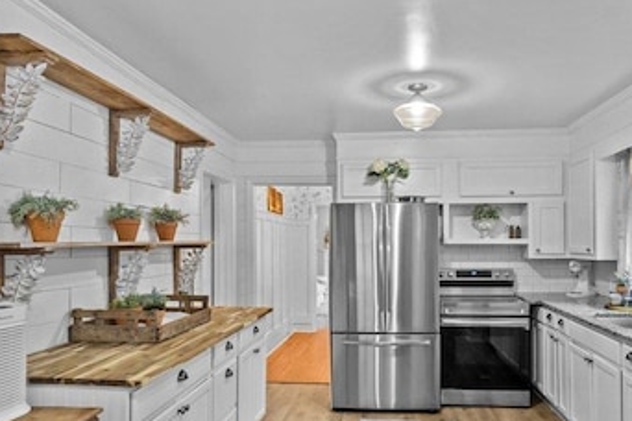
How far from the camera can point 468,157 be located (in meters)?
5.32

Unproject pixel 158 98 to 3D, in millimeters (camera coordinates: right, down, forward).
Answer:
(-1039, -733, 4034)

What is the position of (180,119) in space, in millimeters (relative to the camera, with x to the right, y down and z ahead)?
(-981, -657, 4417)

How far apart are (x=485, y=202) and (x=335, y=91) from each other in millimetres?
2006

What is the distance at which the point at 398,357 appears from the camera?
4611mm

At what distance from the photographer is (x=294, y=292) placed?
28.9ft

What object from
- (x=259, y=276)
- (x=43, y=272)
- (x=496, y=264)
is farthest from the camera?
(x=259, y=276)

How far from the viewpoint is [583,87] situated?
154 inches

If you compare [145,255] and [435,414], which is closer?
[145,255]

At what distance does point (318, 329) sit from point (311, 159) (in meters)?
3.75

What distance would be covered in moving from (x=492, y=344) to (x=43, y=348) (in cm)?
330

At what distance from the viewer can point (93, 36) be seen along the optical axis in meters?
3.06

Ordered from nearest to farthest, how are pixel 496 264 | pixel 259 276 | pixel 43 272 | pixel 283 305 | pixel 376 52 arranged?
pixel 43 272, pixel 376 52, pixel 496 264, pixel 259 276, pixel 283 305

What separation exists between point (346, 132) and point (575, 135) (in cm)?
199

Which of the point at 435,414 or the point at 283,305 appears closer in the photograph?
the point at 435,414

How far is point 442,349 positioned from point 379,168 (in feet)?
5.18

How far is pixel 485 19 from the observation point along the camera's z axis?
108 inches

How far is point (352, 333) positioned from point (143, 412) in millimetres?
2651

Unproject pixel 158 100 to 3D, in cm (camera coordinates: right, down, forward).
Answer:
(-104, -72, 404)

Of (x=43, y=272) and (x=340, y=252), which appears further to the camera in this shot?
(x=340, y=252)

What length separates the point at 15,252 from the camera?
238cm

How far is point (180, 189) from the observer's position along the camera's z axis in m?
4.35

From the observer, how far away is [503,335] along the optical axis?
15.2 feet
